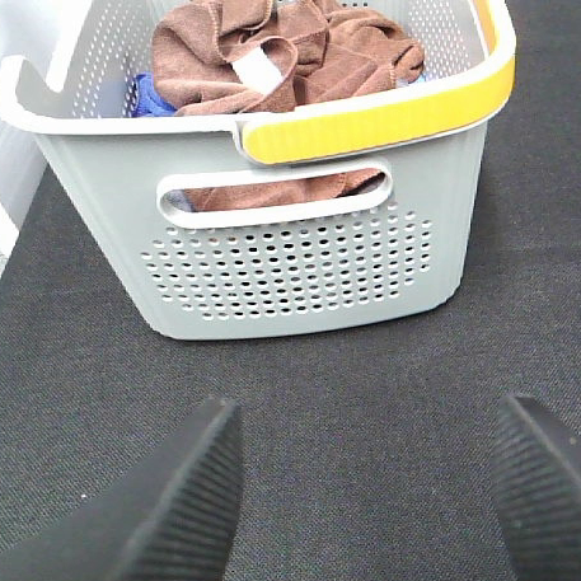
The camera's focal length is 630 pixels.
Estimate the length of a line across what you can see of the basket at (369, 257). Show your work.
Real size ≈ 22.6 cm
Edges: (54, 169), (478, 169)
Size in the image = 478 - 54 = 424 px
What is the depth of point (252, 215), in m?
0.34
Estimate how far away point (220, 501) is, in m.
0.11
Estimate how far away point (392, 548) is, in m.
0.34
